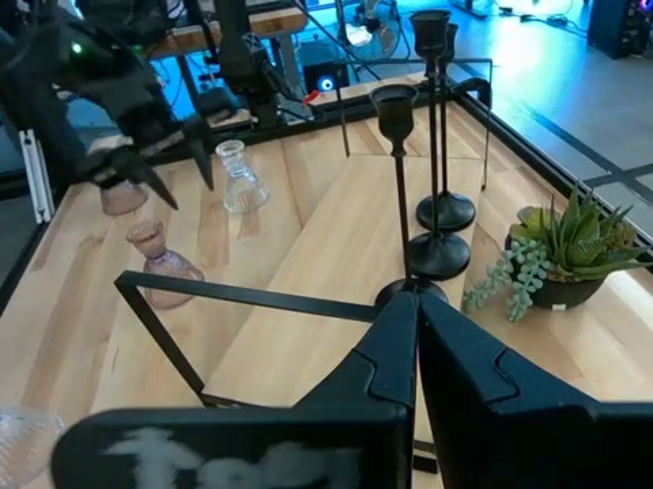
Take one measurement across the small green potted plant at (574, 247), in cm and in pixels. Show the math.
Actual span: about 15.7 cm
Opposite edges: (474, 287), (631, 225)
Apparent span = sqrt((631 - 474)^2 + (287 - 225)^2) = 169 px
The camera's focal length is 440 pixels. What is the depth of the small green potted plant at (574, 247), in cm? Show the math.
Depth = focal length * actual span / apparent span = 440 * 15.7 / 169 = 40.9 cm
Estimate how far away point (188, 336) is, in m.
0.473
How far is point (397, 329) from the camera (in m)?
0.084
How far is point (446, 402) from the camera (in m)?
0.080
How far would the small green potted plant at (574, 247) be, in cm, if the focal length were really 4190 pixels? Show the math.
Depth = focal length * actual span / apparent span = 4190 * 15.7 / 169 = 389.2 cm
